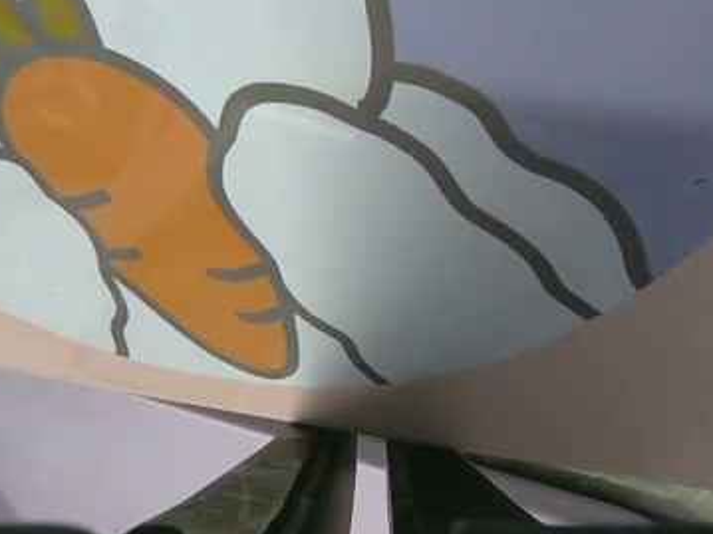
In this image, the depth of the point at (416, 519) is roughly 8 cm.
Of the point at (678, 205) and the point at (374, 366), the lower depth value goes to the point at (678, 205).
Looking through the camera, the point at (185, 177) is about 9 cm away.
